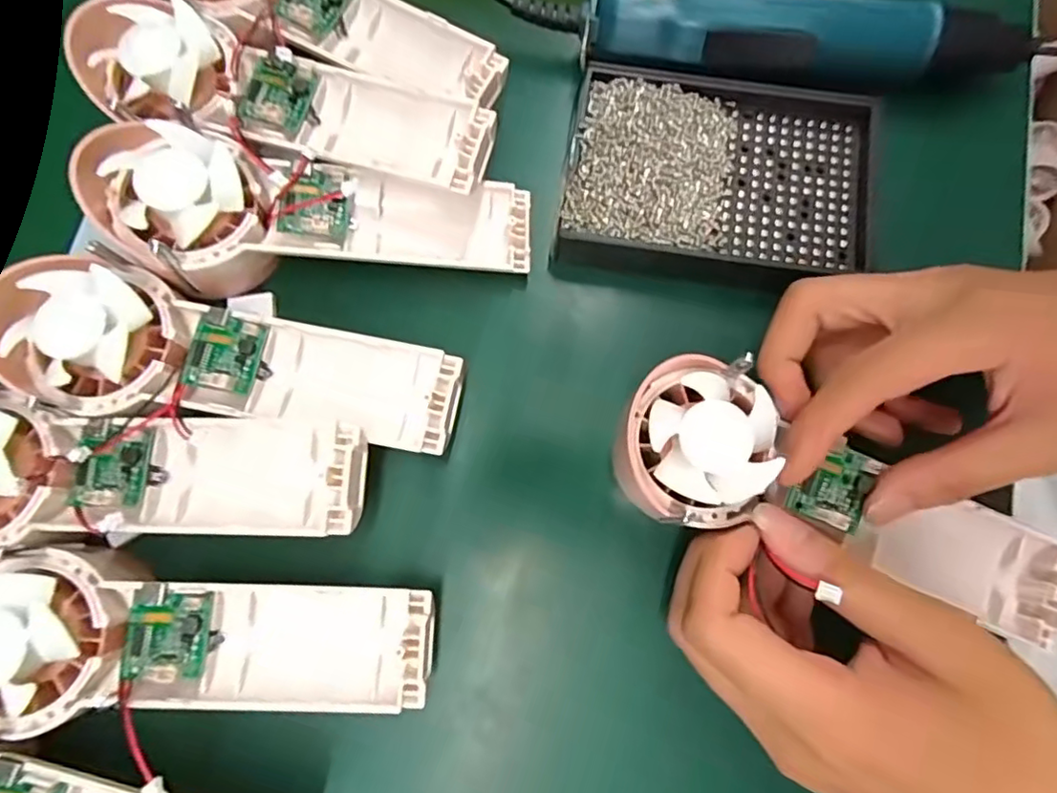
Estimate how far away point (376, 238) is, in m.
0.24
